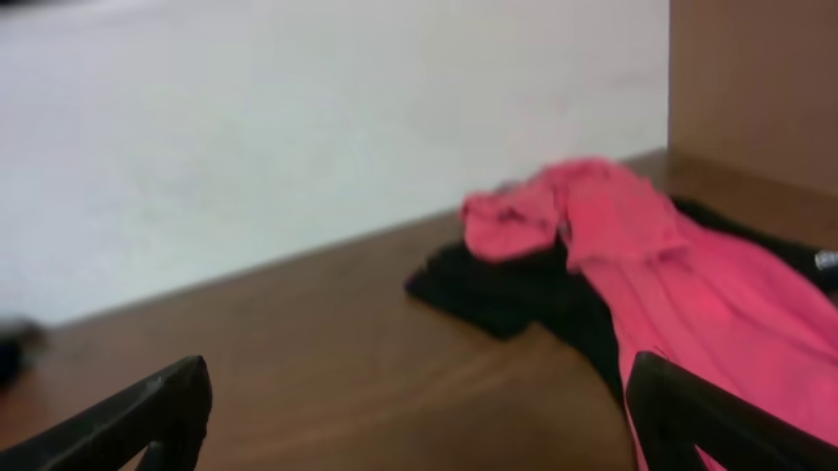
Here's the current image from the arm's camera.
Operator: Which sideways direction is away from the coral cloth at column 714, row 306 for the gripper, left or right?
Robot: left
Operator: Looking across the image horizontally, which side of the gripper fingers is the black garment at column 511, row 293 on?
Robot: right
